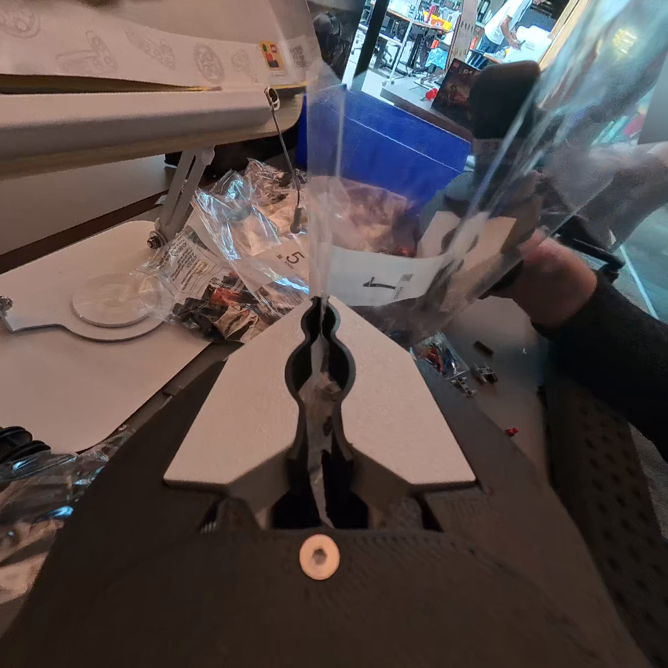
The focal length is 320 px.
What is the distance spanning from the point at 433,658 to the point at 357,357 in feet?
0.21

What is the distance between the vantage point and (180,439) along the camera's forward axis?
0.07 m

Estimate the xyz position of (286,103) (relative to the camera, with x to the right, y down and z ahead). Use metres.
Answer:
(-0.037, -0.179, 0.249)

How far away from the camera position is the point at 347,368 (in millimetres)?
95

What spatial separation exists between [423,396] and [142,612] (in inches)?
2.66

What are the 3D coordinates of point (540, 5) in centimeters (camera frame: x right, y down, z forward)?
(259.4, -414.6, 417.8)

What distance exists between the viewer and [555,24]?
14.203 feet

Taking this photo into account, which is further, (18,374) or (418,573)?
(18,374)

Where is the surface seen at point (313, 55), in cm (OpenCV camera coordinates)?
(-1.6, -20.2, 23.4)

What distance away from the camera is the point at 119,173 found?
0.40 metres

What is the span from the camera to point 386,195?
0.403 ft

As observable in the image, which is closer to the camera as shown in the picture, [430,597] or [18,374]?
[430,597]

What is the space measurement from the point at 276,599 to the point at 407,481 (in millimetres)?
31

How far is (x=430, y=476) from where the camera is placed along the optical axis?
0.07 m

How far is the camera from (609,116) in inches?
5.30

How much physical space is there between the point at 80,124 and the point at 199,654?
17.3 centimetres

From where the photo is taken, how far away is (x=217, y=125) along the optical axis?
192 mm

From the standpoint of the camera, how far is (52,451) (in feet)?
0.63

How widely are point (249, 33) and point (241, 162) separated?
1.038 feet

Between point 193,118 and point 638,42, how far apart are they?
0.19 metres

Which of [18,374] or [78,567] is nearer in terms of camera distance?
[78,567]
